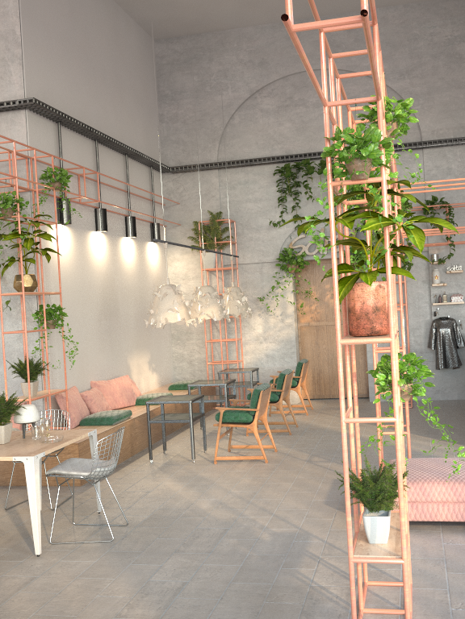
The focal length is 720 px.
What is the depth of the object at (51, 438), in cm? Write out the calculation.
Edges: (41, 438), (60, 440)
True span ≈ 18.0 cm
Apparent span = √((60 - 41)² + (440 - 438)²) = 19 px
Distance = focal length × true span / apparent span = 720 × 18.0 / 19 = 682.1 cm
